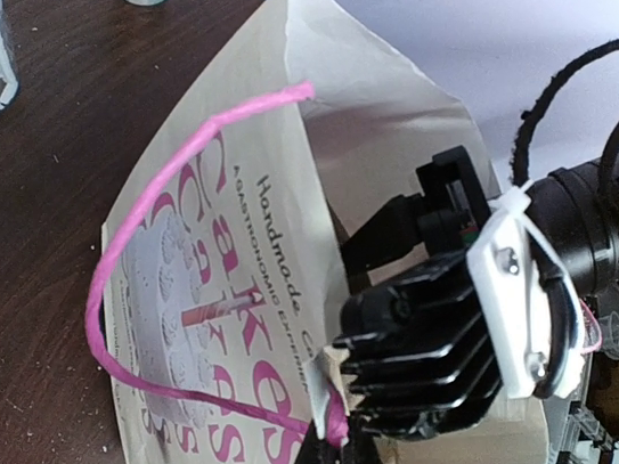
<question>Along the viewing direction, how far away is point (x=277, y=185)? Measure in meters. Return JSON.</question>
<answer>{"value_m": 0.102}</answer>
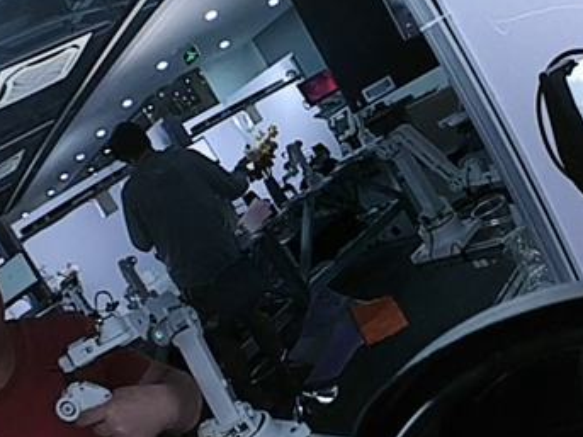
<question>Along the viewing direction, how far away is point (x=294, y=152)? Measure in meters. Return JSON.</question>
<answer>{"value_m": 4.052}</answer>
